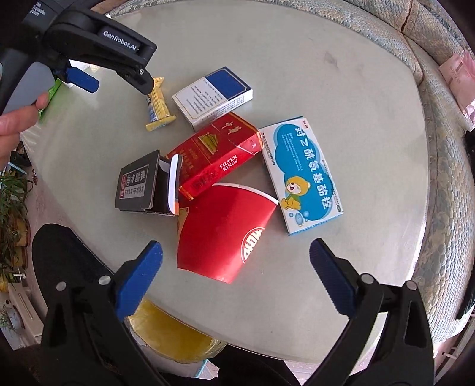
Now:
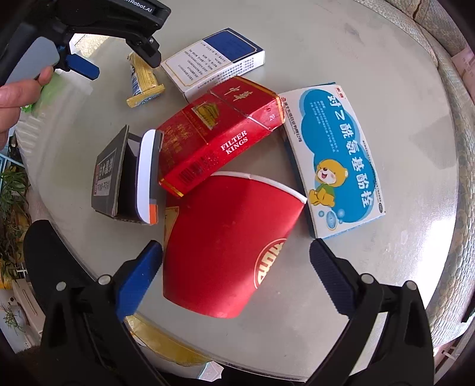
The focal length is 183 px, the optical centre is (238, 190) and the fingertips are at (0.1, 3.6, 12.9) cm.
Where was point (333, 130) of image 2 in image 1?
[298, 154]
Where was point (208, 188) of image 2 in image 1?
[210, 194]
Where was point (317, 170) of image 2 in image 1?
[287, 184]
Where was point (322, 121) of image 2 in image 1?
[290, 149]
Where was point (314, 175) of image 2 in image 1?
[285, 188]
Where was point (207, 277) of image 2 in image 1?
[210, 251]
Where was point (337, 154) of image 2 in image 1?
[301, 172]
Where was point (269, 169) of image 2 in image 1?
[253, 181]
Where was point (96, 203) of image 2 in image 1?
[122, 204]
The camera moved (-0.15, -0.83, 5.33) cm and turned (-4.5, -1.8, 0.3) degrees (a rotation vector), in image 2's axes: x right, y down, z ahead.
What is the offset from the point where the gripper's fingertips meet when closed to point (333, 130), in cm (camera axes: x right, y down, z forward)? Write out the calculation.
Match in image 1: (298, 154)
Lens distortion: too large to triangulate
Depth by eye ≈ 11.1 cm
Right of the camera ≈ 6.7 cm
Down from the camera ≈ -4.2 cm
From the fingertips = (right, down, depth) - fingertips = (6.7, -4.2, 11.1) - (0.1, 3.6, 12.9) = (6.6, -7.8, -1.8) cm
Would closing now pinch that exact spot? no
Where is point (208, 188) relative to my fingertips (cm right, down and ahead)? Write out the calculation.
Match in image 1: (210, 194)
Lens distortion: small
Without the rotation = (210, 194) rotated by (4.5, 1.8, -0.3) degrees = (216, 180)
Disparity in x = 216 - 208 = 8 px, too small to triangulate
Depth by eye ≈ 11.0 cm
Right of the camera = (x - centre x) · depth / focal length = (208 - 238) · 11.0 / 183 = -1.8 cm
Down from the camera = (y - centre y) · depth / focal length = (188 - 190) · 11.0 / 183 = -0.1 cm
From the fingertips = (right, down, depth) - fingertips = (-1.8, -0.1, 11.0) - (0.1, 3.6, 12.9) = (-1.9, -3.7, -1.9) cm
Would closing now pinch that exact spot? no
